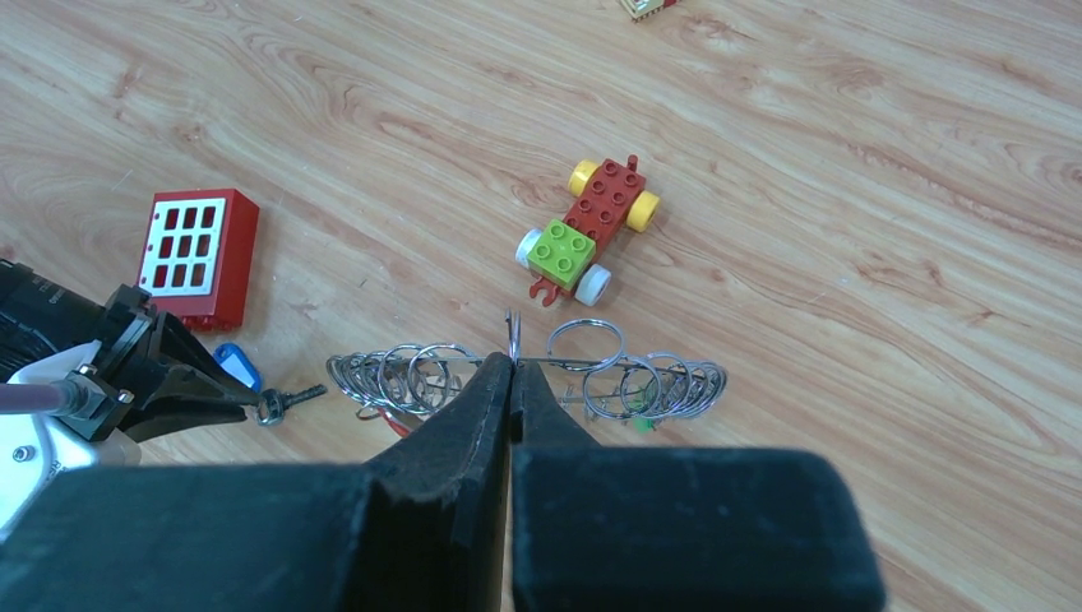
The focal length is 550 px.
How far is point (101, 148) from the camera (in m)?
0.457
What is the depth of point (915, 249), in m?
0.369
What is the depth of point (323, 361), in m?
0.386
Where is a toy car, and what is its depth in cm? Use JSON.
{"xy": [558, 254], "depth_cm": 34.3}
